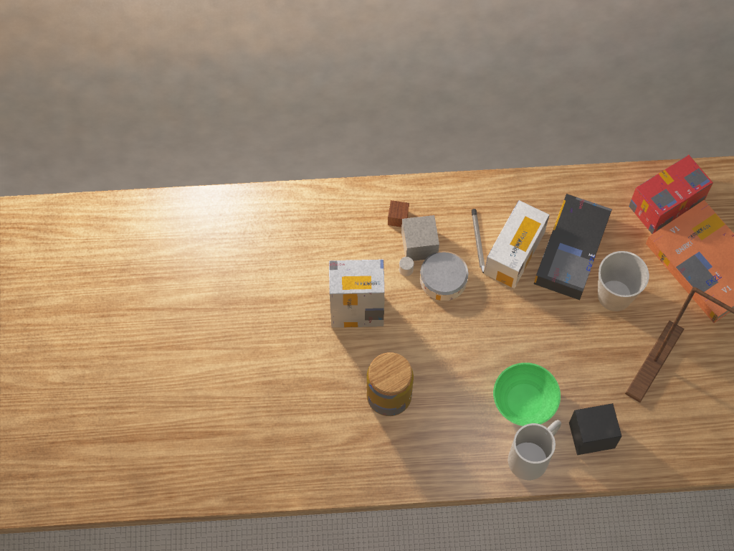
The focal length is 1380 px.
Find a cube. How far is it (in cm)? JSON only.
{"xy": [419, 237], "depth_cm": 244.8}
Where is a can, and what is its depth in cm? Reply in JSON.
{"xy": [444, 275], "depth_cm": 244.3}
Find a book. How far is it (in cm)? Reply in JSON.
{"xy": [699, 256], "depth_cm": 246.5}
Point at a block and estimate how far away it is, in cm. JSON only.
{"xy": [398, 213], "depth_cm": 249.4}
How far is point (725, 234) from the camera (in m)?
2.483
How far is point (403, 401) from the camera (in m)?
2.318
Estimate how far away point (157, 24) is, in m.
2.514
